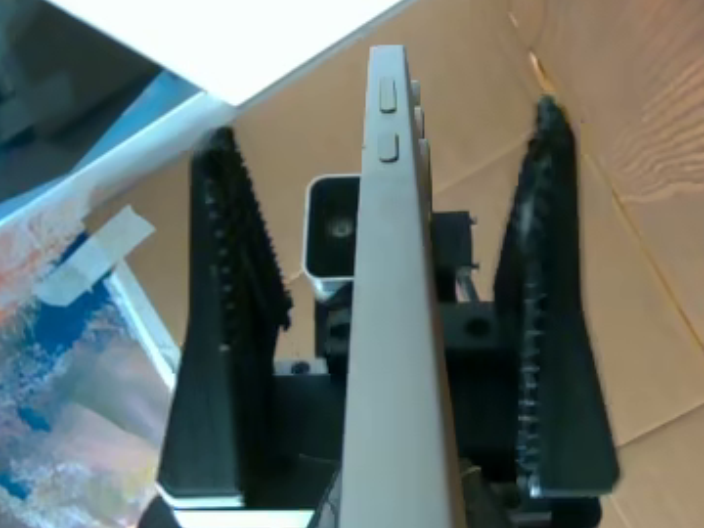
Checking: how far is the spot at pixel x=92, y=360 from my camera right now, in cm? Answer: ~83.8 cm.
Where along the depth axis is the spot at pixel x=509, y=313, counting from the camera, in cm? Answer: ~16.8 cm.
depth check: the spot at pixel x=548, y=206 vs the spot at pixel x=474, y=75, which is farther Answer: The spot at pixel x=474, y=75.
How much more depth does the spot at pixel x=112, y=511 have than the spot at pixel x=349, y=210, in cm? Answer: ~62.2 cm.
